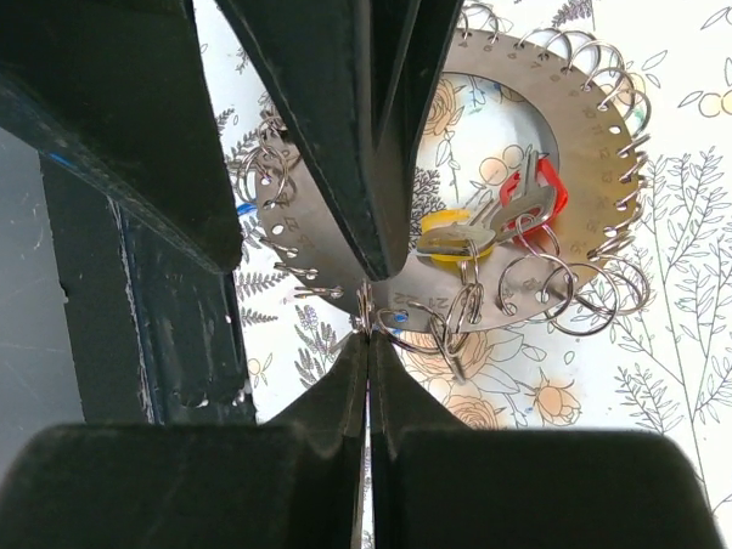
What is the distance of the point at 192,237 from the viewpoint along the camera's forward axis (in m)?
0.115

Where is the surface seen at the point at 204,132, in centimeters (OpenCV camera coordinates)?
(-3.9, -3.4, 11.7)

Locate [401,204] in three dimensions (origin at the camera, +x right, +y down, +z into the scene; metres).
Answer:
(0.008, -0.015, 0.102)

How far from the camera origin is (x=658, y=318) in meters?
0.190

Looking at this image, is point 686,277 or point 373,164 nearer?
point 373,164

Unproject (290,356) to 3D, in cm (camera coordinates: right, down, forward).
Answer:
(-3.9, 4.2, 24.7)

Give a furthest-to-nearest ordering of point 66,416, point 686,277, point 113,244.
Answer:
point 66,416 > point 113,244 > point 686,277

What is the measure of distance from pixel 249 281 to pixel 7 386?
206mm

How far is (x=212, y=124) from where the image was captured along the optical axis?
4.70 inches

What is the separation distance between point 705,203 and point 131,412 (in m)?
0.311

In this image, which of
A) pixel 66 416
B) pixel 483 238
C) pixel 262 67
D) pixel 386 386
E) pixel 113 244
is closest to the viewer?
pixel 262 67

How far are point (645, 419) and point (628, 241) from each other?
0.076m

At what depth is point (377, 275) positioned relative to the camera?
11.0 centimetres

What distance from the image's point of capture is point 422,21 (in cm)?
9.7

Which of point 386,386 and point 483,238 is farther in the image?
point 483,238

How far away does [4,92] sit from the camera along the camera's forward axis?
77 millimetres

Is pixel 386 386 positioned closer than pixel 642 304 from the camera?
Yes

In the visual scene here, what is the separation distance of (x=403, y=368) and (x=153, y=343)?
0.214 metres

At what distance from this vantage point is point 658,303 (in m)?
0.189

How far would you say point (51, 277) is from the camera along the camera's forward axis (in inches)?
11.80

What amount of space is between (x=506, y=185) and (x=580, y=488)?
18.6cm

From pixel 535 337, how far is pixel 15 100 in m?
0.191

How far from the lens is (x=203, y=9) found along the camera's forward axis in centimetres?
25.1
